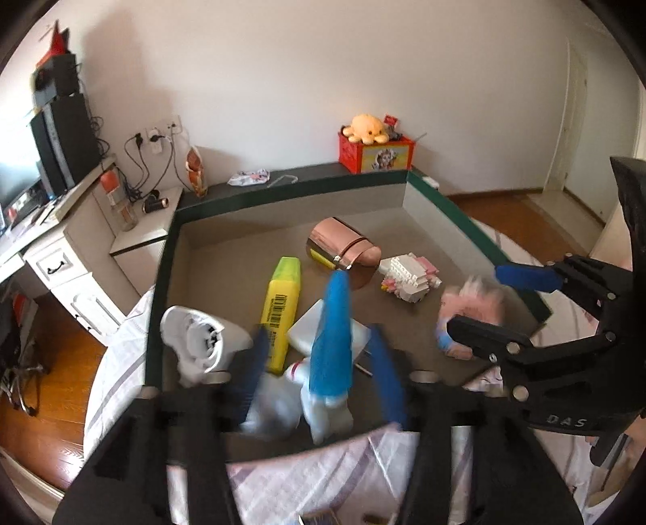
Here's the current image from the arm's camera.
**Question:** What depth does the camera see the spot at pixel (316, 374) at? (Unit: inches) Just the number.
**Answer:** 4.3

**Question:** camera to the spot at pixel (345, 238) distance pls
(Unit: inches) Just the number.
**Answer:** 7.9

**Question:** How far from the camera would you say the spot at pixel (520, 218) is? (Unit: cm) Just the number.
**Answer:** 158.4

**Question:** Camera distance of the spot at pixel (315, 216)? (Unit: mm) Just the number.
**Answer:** 283

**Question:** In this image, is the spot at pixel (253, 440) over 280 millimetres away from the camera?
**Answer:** no

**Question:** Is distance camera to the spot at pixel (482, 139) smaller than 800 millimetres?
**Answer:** no

